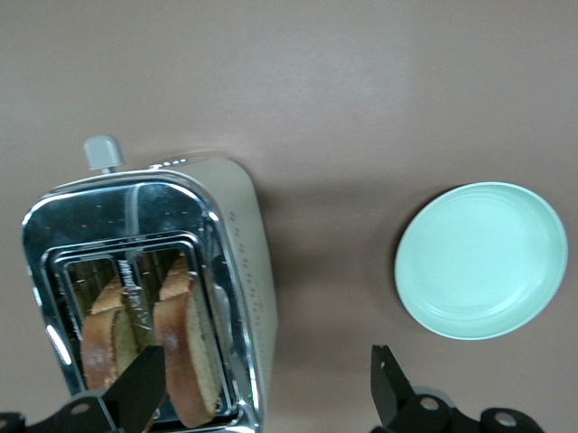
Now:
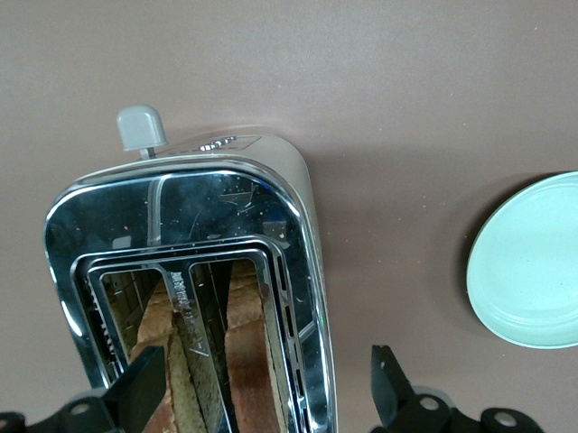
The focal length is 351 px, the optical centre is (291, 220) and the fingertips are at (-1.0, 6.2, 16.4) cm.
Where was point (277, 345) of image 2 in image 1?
[206, 321]
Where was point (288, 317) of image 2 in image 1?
[213, 297]
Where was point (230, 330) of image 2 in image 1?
[159, 301]
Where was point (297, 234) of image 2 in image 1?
[213, 228]
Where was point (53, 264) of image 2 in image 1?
[28, 257]
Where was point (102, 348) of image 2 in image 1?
[66, 326]
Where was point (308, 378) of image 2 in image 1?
[232, 348]
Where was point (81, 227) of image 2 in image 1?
[50, 226]
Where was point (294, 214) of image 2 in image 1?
[209, 213]
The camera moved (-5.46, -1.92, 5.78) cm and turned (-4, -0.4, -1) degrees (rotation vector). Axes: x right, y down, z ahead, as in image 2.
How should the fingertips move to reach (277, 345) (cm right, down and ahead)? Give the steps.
In image 1: (206, 321)
Lens distortion: small
Without the rotation = (206, 321) rotated by (4, 0.4, 1) degrees = (209, 293)
Parallax in x = 209 - 277 = -68 px
Pixels from centre = 209 - 291 = -82 px
Depth = (focal length * move right - pixels from centre * move ahead) / parallax = (351 * (-5.46) - (-82) * 5.78) / (-68) = (-1916.46 - (-473.96)) / (-68) = -1442.5 / (-68) = 21.2 cm
Right of the camera = (x - centre x) * depth / focal length = (277 - 291) * 21.2 / 351 = -0.8 cm
Down from the camera = (y - centre y) * depth / focal length = (345 - 220) * 21.2 / 351 = 7.5 cm
From the fingertips = (right, down, depth) - fingertips = (-0.8, 7.5, 21.2) - (-1.0, 6.2, 16.4) = (0.2, 1.3, 4.8) cm
Between the fingers? no
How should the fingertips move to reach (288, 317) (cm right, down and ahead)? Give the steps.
In image 1: (213, 297)
Lens distortion: small
Without the rotation = (213, 297) rotated by (4, 0.4, 1) degrees = (215, 270)
Parallax in x = 215 - 288 = -73 px
Pixels from centre = 215 - 291 = -76 px
Depth = (focal length * move right - pixels from centre * move ahead) / parallax = (351 * (-5.46) - (-76) * 5.78) / (-73) = (-1916.46 - (-439.28)) / (-73) = -1477.18 / (-73) = 20.2 cm
Right of the camera = (x - centre x) * depth / focal length = (288 - 291) * 20.2 / 351 = -0.2 cm
Down from the camera = (y - centre y) * depth / focal length = (317 - 220) * 20.2 / 351 = 5.6 cm
From the fingertips = (right, down, depth) - fingertips = (-0.2, 5.6, 20.2) - (-1.0, 6.2, 16.4) = (0.8, -0.6, 3.8) cm
Between the fingers? no
